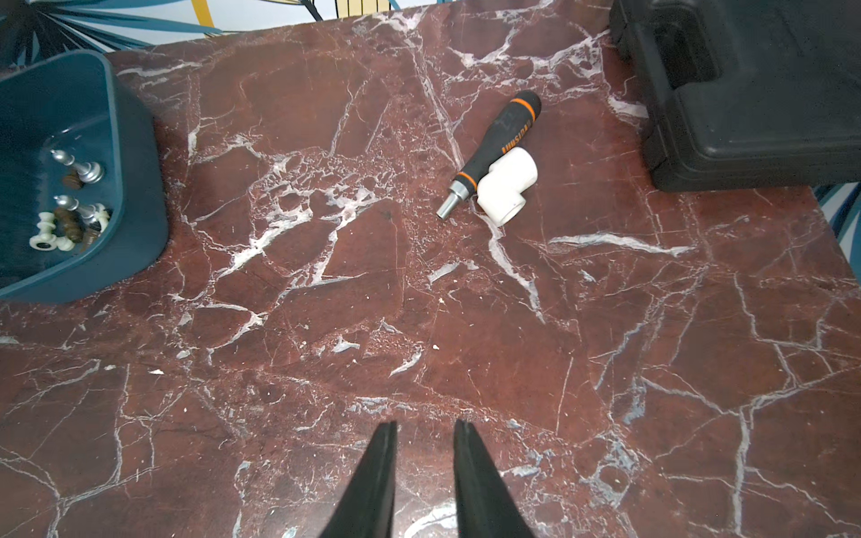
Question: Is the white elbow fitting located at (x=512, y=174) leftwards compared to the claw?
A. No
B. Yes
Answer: A

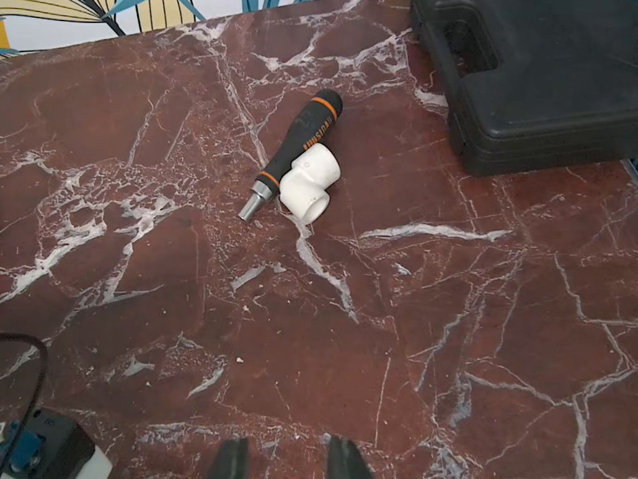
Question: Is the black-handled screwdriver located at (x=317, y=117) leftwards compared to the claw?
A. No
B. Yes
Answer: A

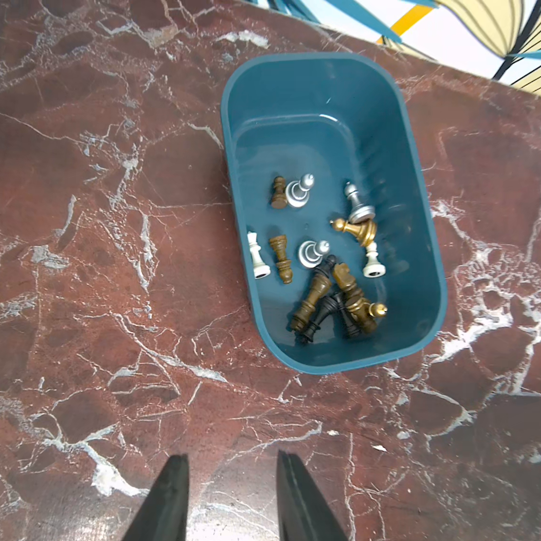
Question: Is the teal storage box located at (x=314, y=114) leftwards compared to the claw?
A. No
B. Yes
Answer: A

